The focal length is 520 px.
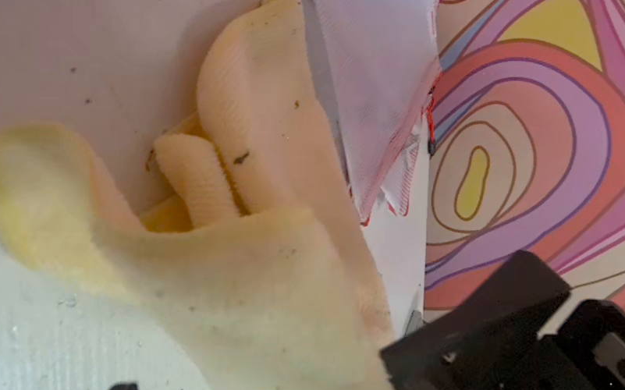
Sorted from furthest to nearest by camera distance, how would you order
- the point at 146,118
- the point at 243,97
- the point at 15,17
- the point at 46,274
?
1. the point at 243,97
2. the point at 146,118
3. the point at 46,274
4. the point at 15,17

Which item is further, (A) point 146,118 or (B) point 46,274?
(A) point 146,118

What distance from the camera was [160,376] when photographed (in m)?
0.21

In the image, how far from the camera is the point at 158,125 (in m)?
0.19

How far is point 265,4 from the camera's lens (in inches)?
9.63

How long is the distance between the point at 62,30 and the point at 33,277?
6.7 centimetres

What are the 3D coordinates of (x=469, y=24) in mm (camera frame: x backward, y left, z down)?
(-671, -200, -207)

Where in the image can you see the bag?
(374, 6)

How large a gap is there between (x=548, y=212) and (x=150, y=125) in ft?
2.01

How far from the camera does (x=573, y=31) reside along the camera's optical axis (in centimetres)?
62.8

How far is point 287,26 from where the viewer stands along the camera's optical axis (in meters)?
0.27

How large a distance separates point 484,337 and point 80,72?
146mm

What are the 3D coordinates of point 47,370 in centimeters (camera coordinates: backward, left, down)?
(-15.8, 8.0, 4.9)

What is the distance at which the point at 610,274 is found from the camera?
2.221ft

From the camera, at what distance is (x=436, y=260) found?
0.76 m

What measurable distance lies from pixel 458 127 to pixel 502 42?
0.12 m

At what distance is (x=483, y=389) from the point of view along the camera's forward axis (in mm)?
195
